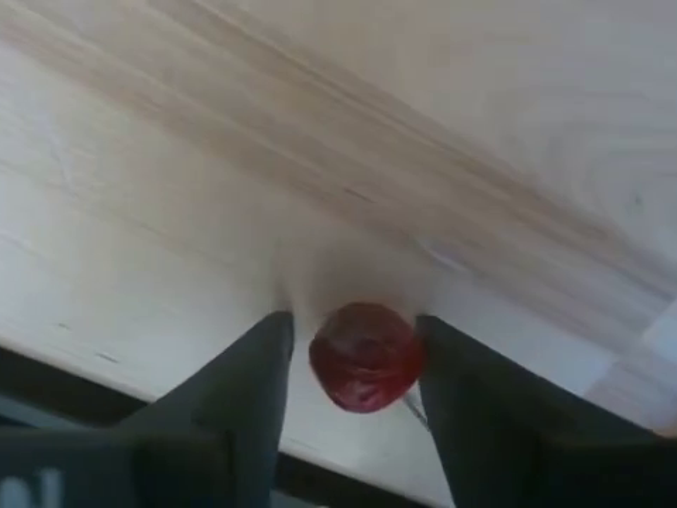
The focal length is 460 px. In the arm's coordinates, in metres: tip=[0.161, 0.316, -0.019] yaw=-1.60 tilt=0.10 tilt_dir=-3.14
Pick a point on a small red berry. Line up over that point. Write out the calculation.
Small red berry: pixel (364, 357)
Spot straight below the gripper: (358, 332)
Error right in the image: about 0.000 m
Error up in the image: about 0.007 m (measured parallel to the ground, though from here the point appears below the landing spot)
Image right, in the arm's axes = (cos(yaw), sin(yaw)) = (cos(-1.60), sin(-1.60)) = (-0.029, -1.000)
Image up, in the arm's axes = (-sin(yaw), cos(yaw)) = (1.000, -0.029)
Move = error right * image right + error up * image up = 0.000 * (-0.029, -1.000) + 0.007 * (1.000, -0.029) = (0.007, 0.000) m
Goal = tip + move = (0.161, 0.316) + (0.007, 0.000) = (0.168, 0.316) m
Distance to move = sqrt(0.007^2 + 0.000^2) = 0.007 m
Lined up to begin with (within 0.02 m)? 0.007 < 0.02, so yes
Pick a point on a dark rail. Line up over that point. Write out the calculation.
Dark rail: pixel (34, 411)
Spot straight below the gripper: (358, 332)
Error right in the image: about -0.082 m
Error up in the image: about -0.022 m
Image right, in the arm's axes = (cos(yaw), sin(yaw)) = (cos(-1.60), sin(-1.60)) = (-0.029, -1.000)
Image up, in the arm's axes = (-sin(yaw), cos(yaw)) = (1.000, -0.029)
Move = error right * image right + error up * image up = -0.082 * (-0.029, -1.000) + (-0.022) * (1.000, -0.029) = (-0.020, 0.083) m
Goal = tip + move = (0.161, 0.316) + (-0.020, 0.083) = (0.141, 0.399) m
Distance to move = sqrt((-0.020)^2 + 0.083^2) = 0.085 m
Lined up to begin with (within 0.02 m)? 0.085 >= 0.02, so no
